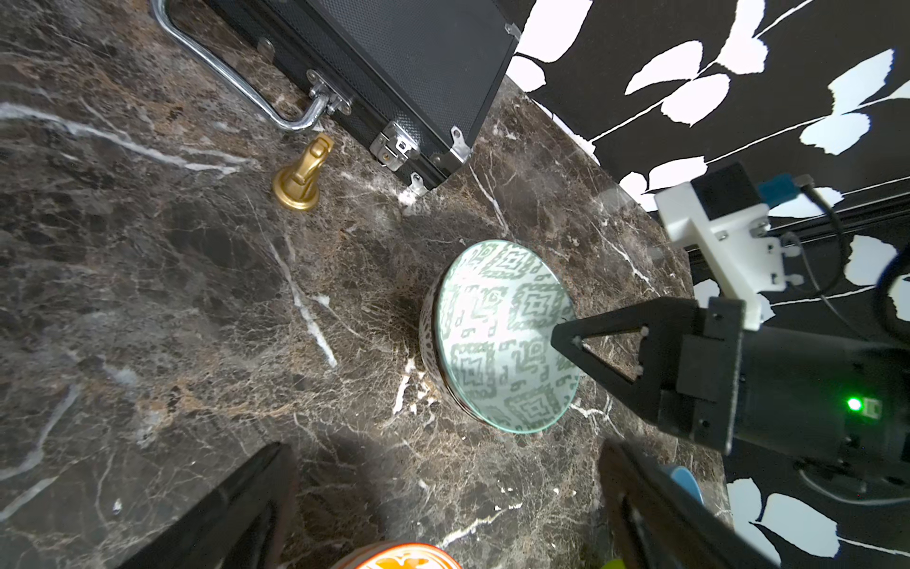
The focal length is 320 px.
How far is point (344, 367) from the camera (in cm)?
21.2
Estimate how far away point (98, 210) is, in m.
0.158
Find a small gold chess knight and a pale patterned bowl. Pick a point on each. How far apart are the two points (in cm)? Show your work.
Small gold chess knight: at (295, 188), depth: about 19.5 cm
Pale patterned bowl: at (497, 301), depth: about 25.2 cm
Gap in the image plane: about 14.9 cm
Depth gap = 25.2 - 19.5 = 5.7 cm
Distance = sqrt(gap in the image plane^2 + depth gap^2) = sqrt(14.9^2 + 5.7^2) = 16.0 cm
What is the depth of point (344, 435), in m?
0.203
